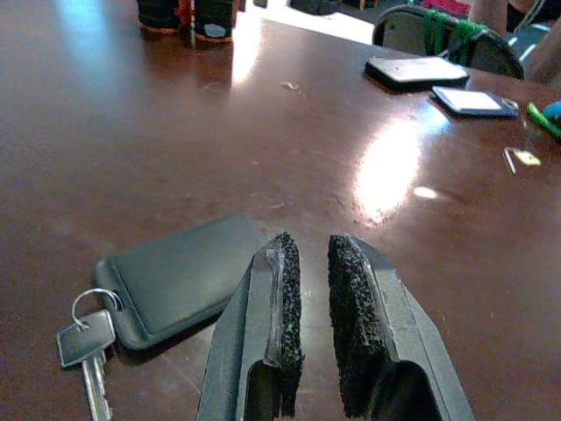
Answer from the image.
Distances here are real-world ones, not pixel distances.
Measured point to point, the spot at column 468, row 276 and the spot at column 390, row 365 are 0.219 m apart.
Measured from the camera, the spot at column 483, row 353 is 0.207 m away.
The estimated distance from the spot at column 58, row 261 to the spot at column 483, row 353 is 0.255 m.
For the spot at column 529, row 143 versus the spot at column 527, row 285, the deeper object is the spot at column 529, row 143.
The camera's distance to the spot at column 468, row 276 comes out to 0.254 m.
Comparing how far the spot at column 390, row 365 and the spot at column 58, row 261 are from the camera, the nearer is the spot at column 390, row 365.
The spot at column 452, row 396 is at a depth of 0.062 m.
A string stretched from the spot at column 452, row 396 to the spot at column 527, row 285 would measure 0.243 m.
